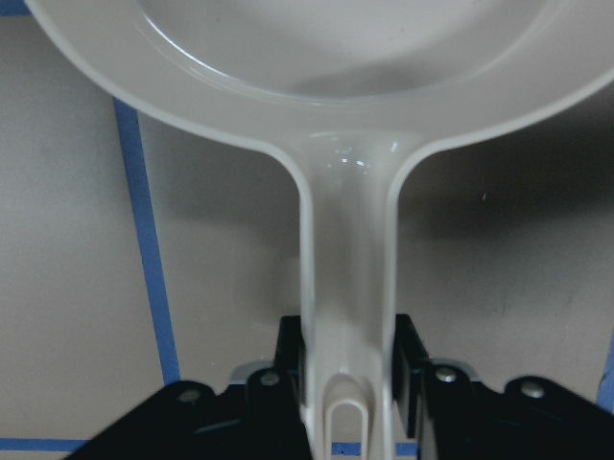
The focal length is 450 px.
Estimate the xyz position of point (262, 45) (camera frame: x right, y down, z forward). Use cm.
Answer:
(-2.1, -7.5, 18.3)

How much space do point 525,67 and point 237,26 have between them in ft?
0.375

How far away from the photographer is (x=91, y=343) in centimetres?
24.0

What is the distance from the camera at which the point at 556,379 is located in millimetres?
237

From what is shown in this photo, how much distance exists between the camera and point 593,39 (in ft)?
0.505

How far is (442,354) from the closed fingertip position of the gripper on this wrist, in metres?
0.097

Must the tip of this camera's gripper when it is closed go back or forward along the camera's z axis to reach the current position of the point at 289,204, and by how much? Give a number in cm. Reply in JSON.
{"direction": "forward", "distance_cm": 5.0}

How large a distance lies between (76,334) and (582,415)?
0.234 metres

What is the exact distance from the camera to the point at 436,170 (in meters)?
0.201

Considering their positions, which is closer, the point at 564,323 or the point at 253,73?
the point at 253,73

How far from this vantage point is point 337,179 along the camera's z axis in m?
0.155

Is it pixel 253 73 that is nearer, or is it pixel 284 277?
pixel 253 73

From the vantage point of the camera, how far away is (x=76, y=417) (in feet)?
0.846

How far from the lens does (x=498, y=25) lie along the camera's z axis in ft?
0.585

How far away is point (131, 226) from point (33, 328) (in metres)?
0.085

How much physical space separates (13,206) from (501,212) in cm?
23.1

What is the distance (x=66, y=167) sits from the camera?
207 mm

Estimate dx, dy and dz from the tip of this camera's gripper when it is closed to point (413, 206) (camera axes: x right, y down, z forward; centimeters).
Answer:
(3.4, -4.9, 4.8)

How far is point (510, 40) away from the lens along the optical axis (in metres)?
0.180

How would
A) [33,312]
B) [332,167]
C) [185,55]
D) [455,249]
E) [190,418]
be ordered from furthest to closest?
[33,312], [455,249], [185,55], [332,167], [190,418]

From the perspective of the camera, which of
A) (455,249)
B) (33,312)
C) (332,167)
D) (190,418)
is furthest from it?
(33,312)

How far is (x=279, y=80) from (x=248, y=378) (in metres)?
0.127

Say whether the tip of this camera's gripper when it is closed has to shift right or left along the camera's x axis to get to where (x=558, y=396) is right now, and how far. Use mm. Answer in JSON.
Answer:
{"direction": "right", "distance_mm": 43}

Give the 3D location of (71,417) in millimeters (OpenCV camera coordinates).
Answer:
(-141, 109, 258)

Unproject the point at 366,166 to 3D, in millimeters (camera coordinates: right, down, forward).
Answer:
(17, -21, 153)

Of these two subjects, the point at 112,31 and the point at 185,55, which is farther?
the point at 185,55

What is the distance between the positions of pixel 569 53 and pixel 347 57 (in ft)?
0.268
